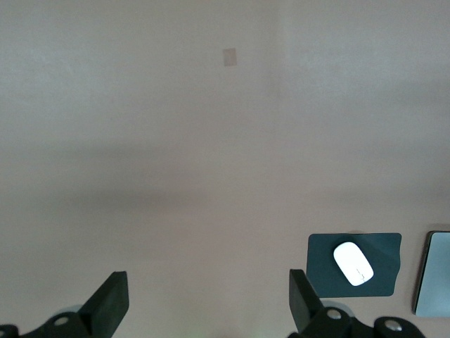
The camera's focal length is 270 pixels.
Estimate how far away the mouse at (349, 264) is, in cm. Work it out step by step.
Real span ≈ 5.8 cm
Opposite edges: (341, 271), (364, 255)
Span in pixels = √((364 - 341)² + (271 - 255)²) = 28 px
Depth = focal length · real span / span in pixels = 270 · 5.8 / 28 = 55.9 cm
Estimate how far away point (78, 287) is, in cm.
60.9
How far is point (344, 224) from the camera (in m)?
0.580
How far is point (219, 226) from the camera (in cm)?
57.8
